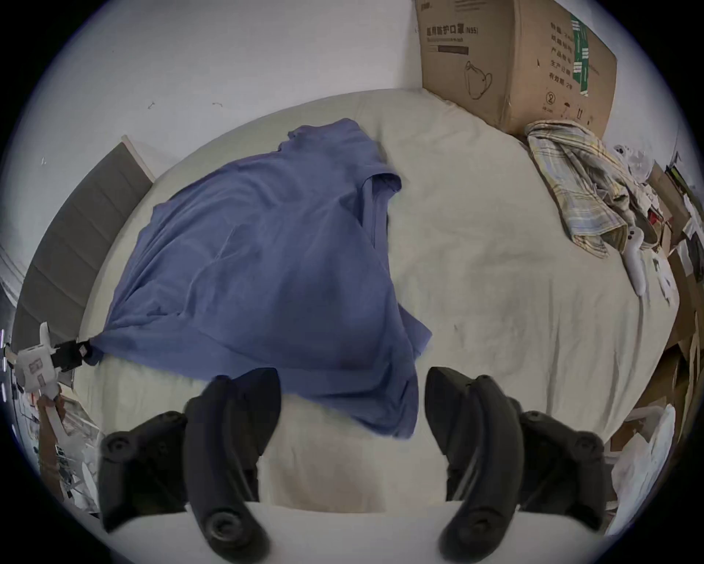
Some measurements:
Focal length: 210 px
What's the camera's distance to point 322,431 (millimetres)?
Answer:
130
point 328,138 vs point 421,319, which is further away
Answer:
point 328,138
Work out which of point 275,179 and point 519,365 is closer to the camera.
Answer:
point 519,365
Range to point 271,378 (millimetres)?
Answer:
92
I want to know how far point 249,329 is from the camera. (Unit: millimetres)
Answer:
178
